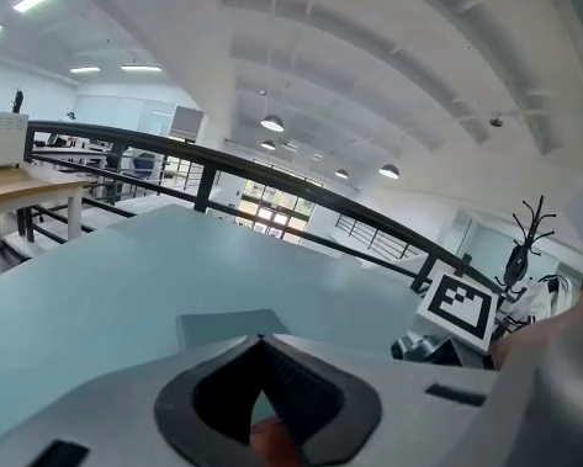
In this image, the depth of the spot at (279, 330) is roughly 25.9 cm.
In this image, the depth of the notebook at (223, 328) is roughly 21.6 cm.
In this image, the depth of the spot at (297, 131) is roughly 593.3 cm.
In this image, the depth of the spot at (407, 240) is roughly 103.3 cm.
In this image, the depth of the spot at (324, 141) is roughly 601.4 cm.
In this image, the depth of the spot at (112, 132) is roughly 59.3 cm.
